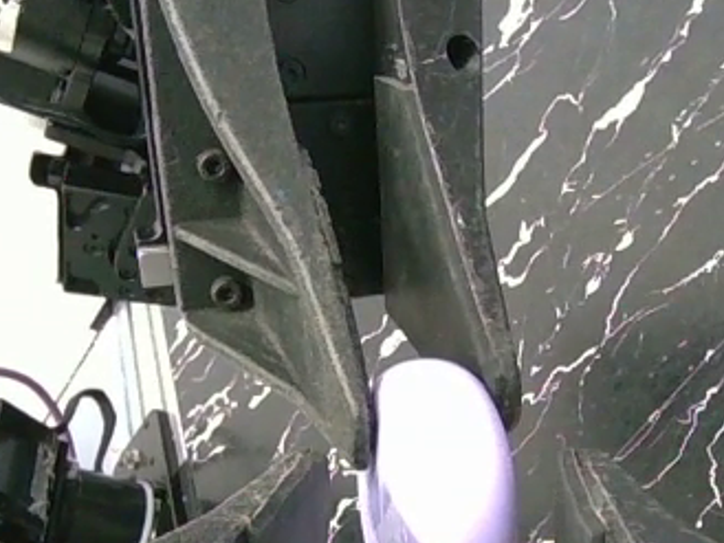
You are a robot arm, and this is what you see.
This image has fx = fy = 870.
- What's the as-the-crow-flies distance from the surface at (91, 51) to the surface at (320, 344)?
- It's about 5.8 inches.
- Compute the norm of the vector from the surface at (428, 269) to the surface at (313, 124).
- I'd say 1.9 inches.
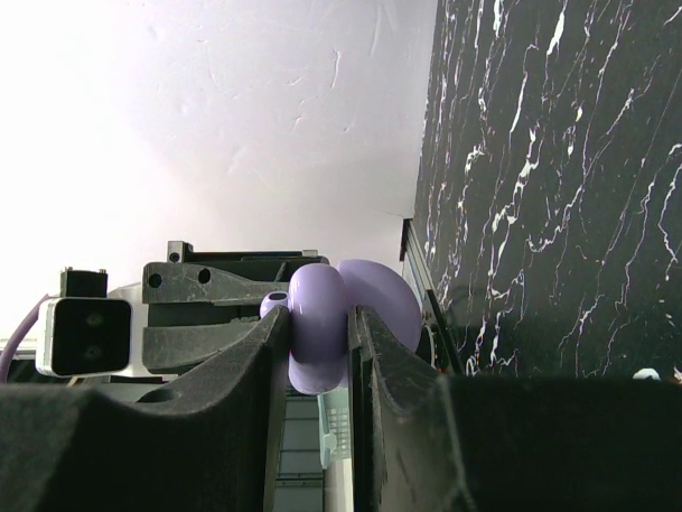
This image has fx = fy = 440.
- What's the as-the-crow-flies distance from the surface at (446, 361) to the surface at (17, 129)?
- It's about 30.4 inches.
- Compute the norm of the vector from the surface at (320, 37) to the surface at (267, 75).
- I'd say 4.0 inches.
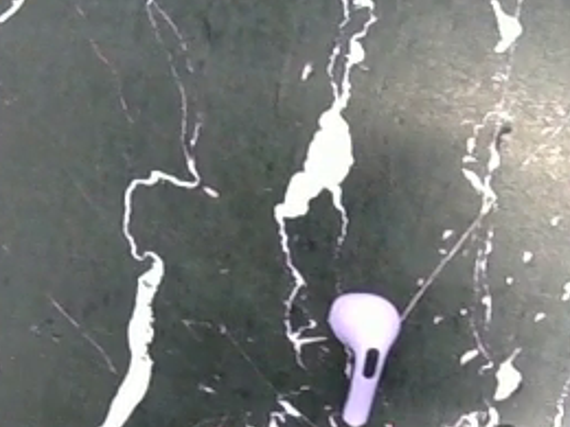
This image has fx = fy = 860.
- What's the as-the-crow-flies distance from the surface at (204, 152) to the surface at (498, 176)?
- It's about 2.8 inches.
- Compute the norm of the vector from the surface at (101, 51) to the surface at (152, 320).
- I'd say 2.6 inches.
